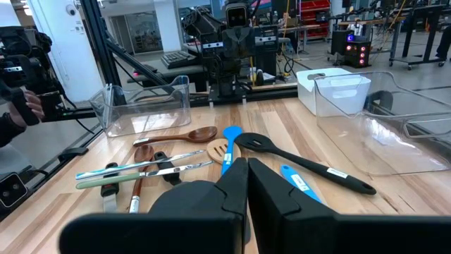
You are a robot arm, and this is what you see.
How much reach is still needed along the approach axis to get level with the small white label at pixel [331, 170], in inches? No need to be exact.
9 in
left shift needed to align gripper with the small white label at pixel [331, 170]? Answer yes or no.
No
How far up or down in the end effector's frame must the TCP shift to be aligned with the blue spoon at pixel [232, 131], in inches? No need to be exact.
Down by 5 in
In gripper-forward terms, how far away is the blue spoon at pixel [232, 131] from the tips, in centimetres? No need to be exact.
40 cm
